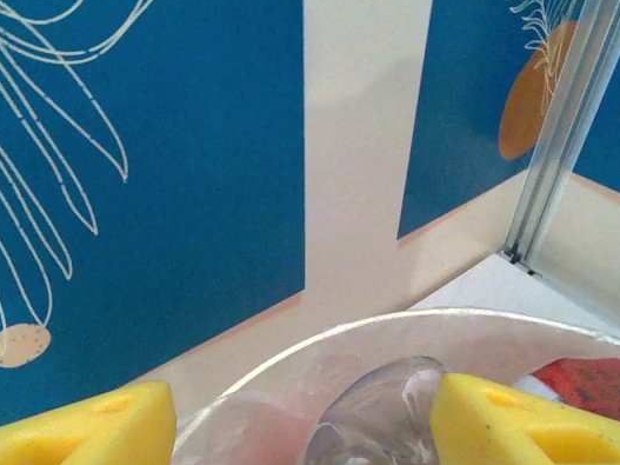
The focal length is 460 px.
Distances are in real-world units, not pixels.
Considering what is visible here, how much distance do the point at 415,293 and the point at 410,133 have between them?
25.6 centimetres

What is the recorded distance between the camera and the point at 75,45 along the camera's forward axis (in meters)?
0.224

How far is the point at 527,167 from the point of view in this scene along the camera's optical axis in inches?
24.61

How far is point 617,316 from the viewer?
620 mm

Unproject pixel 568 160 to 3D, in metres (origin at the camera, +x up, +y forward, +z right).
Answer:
(0.094, 0.610, 0.339)

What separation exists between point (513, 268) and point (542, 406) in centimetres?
63.6

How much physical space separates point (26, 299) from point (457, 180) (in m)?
0.430

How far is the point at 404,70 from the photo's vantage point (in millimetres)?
377

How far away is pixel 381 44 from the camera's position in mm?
348

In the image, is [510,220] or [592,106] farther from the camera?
[510,220]

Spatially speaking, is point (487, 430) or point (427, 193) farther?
point (427, 193)

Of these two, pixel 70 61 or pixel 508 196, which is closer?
pixel 70 61

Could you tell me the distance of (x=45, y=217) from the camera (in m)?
0.258

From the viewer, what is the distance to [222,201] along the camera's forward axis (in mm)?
332

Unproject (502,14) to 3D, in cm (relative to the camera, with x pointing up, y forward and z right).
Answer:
(19.7, 42.0, 17.5)

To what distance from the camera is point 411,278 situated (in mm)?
577

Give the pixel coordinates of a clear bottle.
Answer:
[373,425]

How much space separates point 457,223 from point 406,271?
0.295ft
